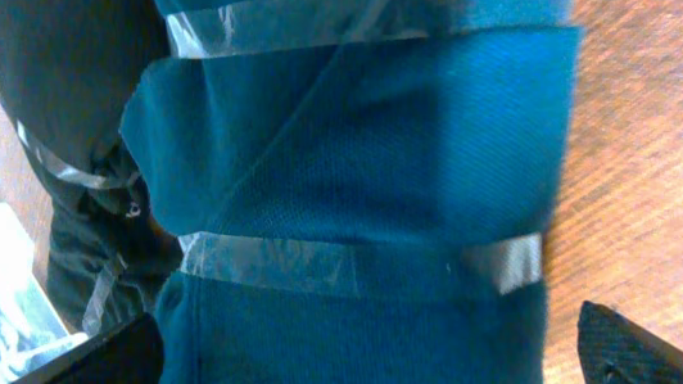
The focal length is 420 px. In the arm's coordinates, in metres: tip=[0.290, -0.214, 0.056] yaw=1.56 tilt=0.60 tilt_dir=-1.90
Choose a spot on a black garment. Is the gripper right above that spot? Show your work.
Black garment: at (63, 23)
Where the gripper would land: (374, 313)
Error right in the picture ≈ -0.171 m
Error up in the picture ≈ 0.080 m
Picture right, in the arm's axes = (cos(yaw), sin(yaw)) = (cos(1.56), sin(1.56)) = (0.011, 1.000)
Picture up, in the arm's axes = (-sin(yaw), cos(yaw)) = (-1.000, 0.011)
Move = error right × picture right + error up × picture up = -0.171 × (0.011, 1.000) + 0.080 × (-1.000, 0.011) = (-0.082, -0.170) m
Target = tip + move = (0.290, -0.214) + (-0.082, -0.170) = (0.208, -0.384) m
Length of the move = √((-0.082)² + (-0.170)²) = 0.189 m
Lined up (within 0.02 m)? 0.189 ≥ 0.02, so no
